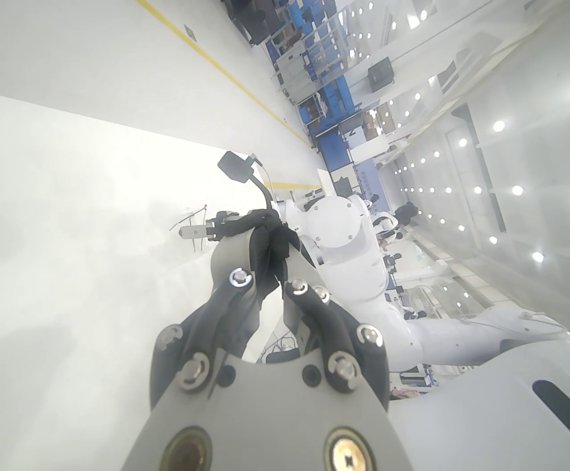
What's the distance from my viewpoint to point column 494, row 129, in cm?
Approximately 418 centimeters
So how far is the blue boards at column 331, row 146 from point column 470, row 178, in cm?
Approximately 354 centimeters
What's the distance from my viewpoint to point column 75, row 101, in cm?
Approximately 96 centimeters
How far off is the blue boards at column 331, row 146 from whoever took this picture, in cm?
Approximately 537 centimeters
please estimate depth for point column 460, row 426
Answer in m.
Approximately 0.28 meters
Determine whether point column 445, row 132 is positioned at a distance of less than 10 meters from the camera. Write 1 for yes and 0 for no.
1
